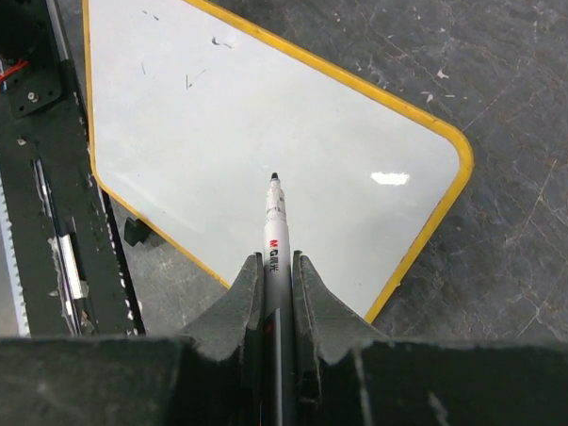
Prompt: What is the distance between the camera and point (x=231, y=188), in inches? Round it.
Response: 11 in.

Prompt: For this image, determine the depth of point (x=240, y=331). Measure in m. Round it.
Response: 0.08 m.

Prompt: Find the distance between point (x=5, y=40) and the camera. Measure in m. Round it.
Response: 0.45 m.

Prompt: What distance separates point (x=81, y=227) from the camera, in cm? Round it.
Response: 43 cm.

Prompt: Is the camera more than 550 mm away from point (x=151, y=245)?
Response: No.

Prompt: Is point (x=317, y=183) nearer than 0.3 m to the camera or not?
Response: Yes.

